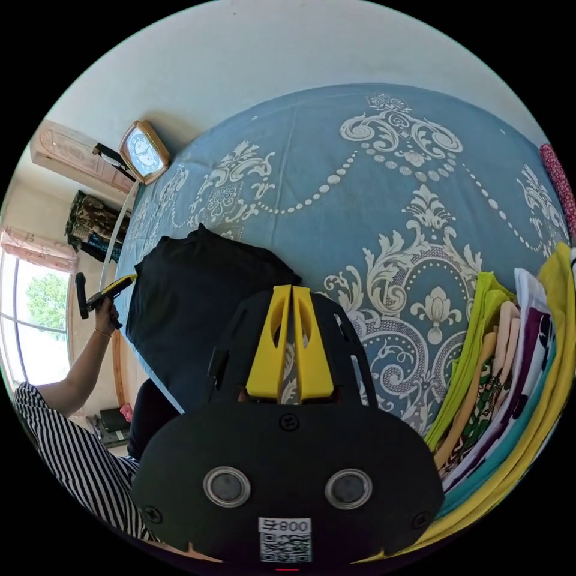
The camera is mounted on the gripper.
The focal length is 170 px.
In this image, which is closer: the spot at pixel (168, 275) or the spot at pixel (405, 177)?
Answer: The spot at pixel (405, 177).
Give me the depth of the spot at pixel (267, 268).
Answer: About 290 mm.
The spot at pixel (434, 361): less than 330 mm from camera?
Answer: Yes.
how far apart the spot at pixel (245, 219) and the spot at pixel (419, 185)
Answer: About 363 mm.
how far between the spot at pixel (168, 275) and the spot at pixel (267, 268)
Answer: About 365 mm.
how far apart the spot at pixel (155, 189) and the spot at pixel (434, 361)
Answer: About 1469 mm.
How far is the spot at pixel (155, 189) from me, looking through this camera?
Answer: About 770 mm.
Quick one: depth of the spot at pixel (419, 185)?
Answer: About 206 mm.
